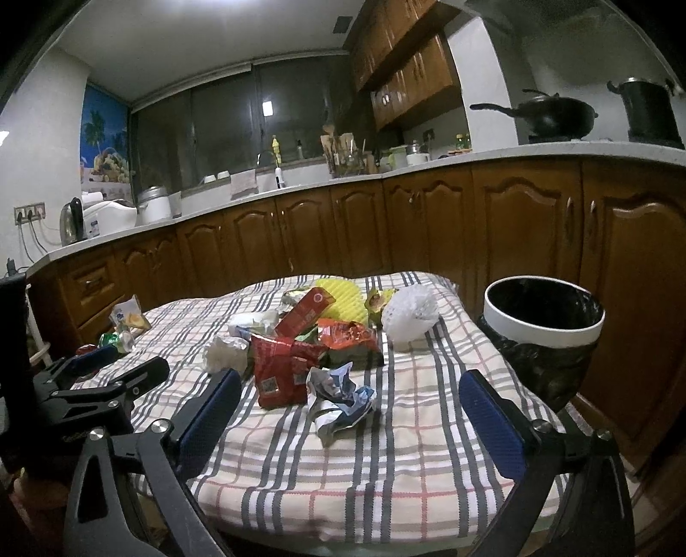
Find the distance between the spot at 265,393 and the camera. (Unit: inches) ~10.2 in
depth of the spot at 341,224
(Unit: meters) ~1.671 m
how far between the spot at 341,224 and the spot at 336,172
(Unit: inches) ~21.6 in
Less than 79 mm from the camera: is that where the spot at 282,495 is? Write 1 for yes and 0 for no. 0
